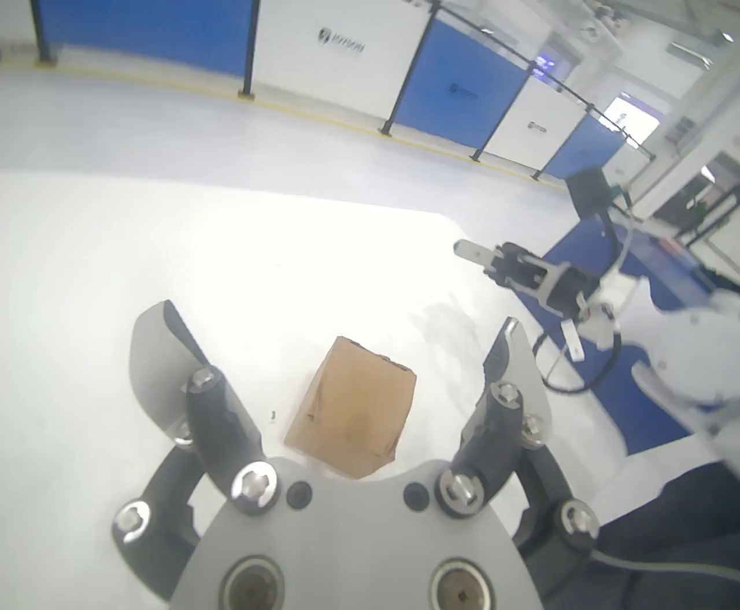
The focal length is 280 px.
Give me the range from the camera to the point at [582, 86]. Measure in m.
I'd say 3.69 m.
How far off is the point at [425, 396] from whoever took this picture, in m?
Close to 0.34 m.
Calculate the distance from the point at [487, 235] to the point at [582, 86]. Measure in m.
It's about 3.56 m.
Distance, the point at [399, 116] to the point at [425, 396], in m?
Just about 3.42 m.
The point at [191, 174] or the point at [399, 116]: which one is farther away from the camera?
The point at [399, 116], it's more distant.
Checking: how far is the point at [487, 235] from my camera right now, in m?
That's 2.43 m.
